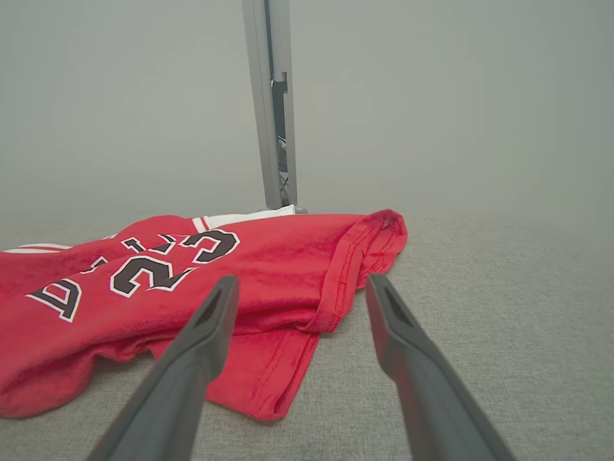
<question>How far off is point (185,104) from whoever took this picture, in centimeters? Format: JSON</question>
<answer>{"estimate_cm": 59.6}</answer>
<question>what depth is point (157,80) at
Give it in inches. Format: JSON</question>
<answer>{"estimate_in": 22.7}</answer>
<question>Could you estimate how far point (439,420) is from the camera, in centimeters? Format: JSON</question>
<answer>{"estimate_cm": 6.0}</answer>
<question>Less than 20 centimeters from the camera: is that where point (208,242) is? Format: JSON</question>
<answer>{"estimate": false}</answer>
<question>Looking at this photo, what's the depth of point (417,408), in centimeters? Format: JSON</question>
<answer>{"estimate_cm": 6.6}</answer>
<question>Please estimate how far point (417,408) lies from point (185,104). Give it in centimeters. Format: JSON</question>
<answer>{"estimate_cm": 64.5}</answer>
